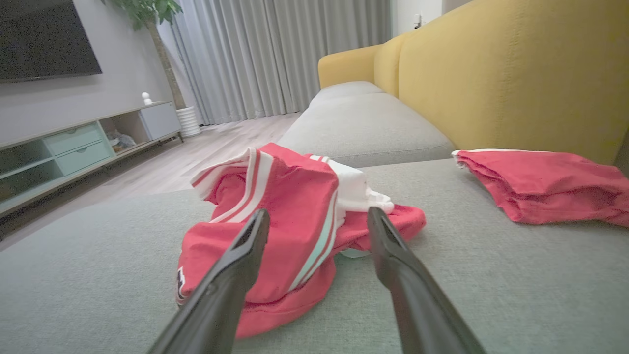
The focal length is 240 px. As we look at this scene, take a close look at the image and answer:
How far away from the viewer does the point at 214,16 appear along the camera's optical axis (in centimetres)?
323.8

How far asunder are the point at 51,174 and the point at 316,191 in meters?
2.461

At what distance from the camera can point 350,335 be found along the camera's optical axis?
178 millimetres

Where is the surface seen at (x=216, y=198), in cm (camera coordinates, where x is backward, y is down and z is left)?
(-23.1, 0.2, 9.3)

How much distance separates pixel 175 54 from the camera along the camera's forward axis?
341.5 cm

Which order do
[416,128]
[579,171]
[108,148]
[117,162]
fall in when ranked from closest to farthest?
[579,171]
[416,128]
[108,148]
[117,162]

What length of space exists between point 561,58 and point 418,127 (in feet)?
1.100

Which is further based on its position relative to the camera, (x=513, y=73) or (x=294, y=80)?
(x=294, y=80)

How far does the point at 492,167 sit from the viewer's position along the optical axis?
28.7 cm

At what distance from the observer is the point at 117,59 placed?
97.46 inches

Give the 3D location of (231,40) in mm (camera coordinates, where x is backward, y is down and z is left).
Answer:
(-3353, -2193, 1170)

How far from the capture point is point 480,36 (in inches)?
21.04

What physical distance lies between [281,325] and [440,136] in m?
0.662

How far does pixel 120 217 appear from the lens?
1.386 feet

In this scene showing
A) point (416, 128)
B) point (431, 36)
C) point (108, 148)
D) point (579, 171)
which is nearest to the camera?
point (579, 171)

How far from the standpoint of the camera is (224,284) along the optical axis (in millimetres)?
70

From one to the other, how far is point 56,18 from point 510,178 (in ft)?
10.365

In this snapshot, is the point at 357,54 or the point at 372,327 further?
the point at 357,54

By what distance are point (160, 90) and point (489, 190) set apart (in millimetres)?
3754

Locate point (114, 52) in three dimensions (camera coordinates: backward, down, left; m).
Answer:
(-2.430, -1.503, 2.090)

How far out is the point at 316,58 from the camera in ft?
11.036

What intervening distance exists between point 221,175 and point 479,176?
0.313 meters

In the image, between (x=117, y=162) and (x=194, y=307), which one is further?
(x=117, y=162)
